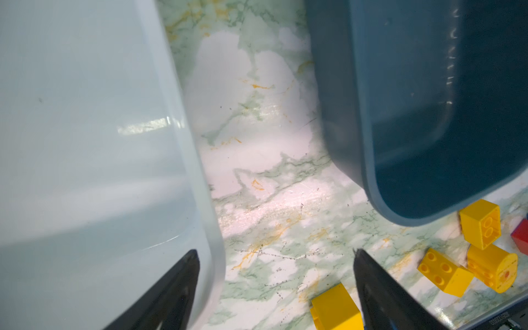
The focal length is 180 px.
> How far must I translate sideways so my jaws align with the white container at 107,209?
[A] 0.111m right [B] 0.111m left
B
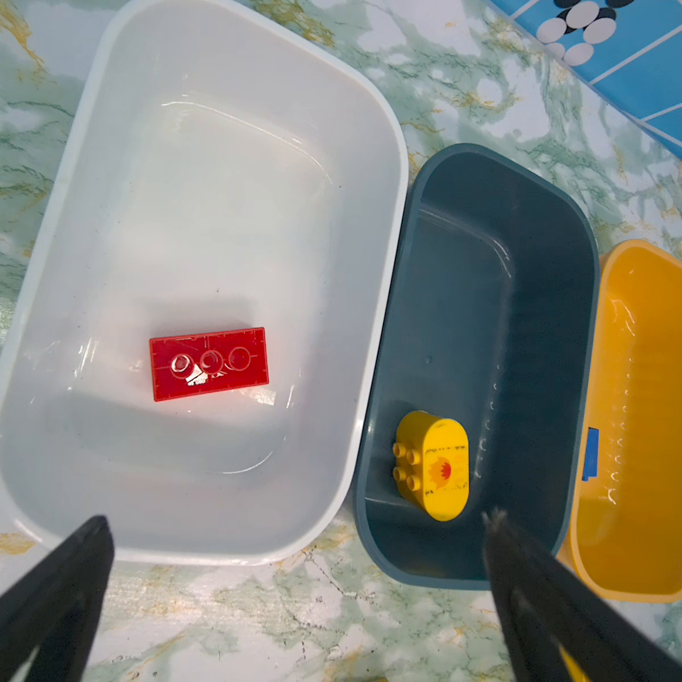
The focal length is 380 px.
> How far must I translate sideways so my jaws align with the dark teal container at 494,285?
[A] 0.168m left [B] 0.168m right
B
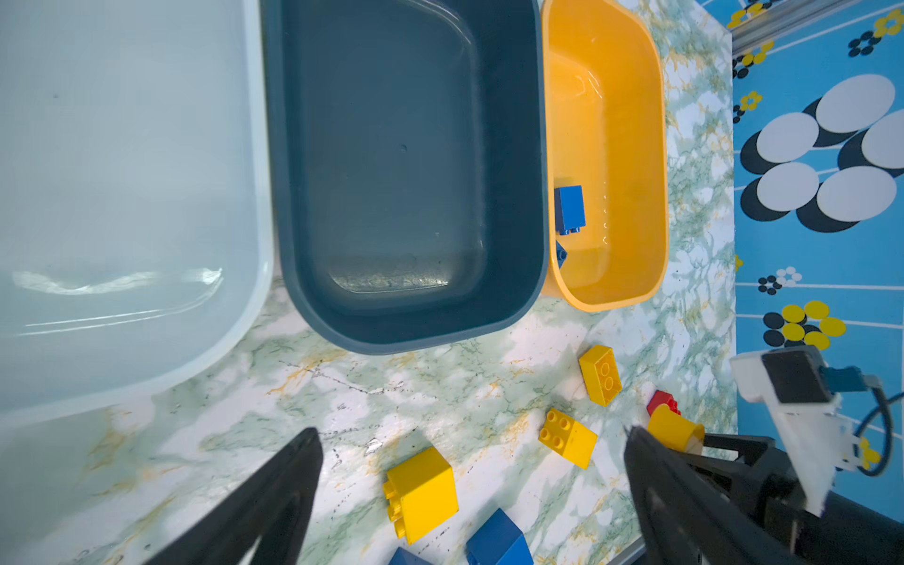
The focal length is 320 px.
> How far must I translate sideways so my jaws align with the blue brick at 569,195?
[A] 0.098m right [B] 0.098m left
A
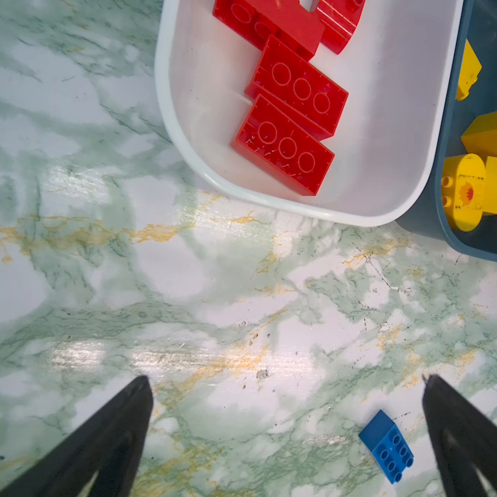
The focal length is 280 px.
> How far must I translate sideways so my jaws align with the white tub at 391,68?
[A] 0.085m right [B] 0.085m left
A
